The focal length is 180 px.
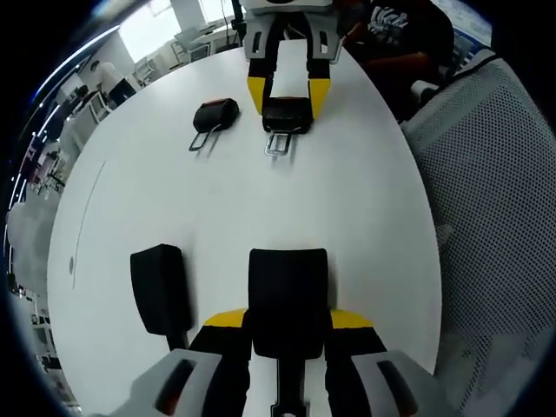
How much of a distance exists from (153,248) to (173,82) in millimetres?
492

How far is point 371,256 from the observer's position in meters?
0.13

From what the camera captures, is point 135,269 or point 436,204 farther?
point 436,204

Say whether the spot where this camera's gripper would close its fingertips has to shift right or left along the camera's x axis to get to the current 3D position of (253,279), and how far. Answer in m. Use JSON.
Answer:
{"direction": "left", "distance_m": 0.024}

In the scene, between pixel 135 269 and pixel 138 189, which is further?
pixel 138 189

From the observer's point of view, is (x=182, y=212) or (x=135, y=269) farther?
(x=182, y=212)

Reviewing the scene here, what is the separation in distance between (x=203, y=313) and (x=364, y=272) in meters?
0.13

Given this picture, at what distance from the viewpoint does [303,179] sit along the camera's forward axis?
0.523 feet

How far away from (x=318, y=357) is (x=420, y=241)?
0.12 meters

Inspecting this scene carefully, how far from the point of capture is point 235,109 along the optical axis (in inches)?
7.71

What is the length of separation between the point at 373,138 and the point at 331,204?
0.317 feet

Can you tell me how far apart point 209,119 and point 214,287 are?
183mm

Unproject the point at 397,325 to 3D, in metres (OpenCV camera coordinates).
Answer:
(0.087, 0.082, 0.109)

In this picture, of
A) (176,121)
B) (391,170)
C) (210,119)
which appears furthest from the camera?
(176,121)

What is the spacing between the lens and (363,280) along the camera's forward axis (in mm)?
125

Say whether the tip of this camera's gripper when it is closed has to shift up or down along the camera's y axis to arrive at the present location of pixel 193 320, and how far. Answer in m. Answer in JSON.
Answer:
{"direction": "down", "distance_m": 0.026}

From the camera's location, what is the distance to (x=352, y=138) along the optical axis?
0.17 metres

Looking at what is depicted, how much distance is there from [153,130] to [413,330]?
1.446 ft

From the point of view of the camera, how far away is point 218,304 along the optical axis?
0.427 feet

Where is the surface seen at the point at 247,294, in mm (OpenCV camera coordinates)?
(-31, 56, 131)

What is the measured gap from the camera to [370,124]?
17.7 centimetres

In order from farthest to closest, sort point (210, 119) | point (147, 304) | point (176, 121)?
point (176, 121), point (210, 119), point (147, 304)

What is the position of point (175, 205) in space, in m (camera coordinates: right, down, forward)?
(-0.116, -0.017, 0.167)

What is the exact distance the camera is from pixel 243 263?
0.14m

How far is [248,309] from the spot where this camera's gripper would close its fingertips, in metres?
0.03

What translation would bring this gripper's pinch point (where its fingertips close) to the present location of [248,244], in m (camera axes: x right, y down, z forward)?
(-0.034, -0.040, 0.029)

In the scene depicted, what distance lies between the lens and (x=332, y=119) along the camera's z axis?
0.18 metres
